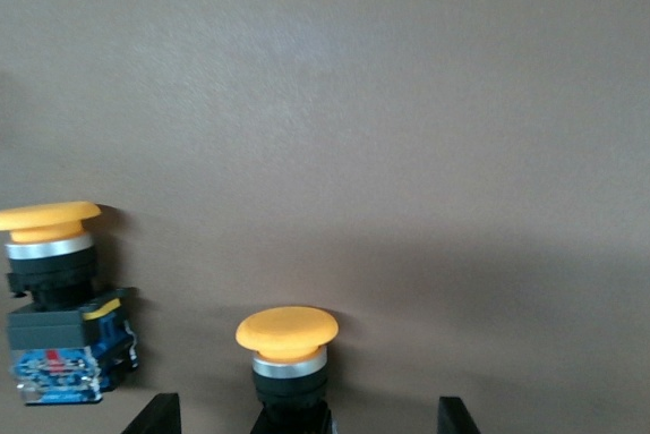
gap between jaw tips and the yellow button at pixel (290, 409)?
9 millimeters
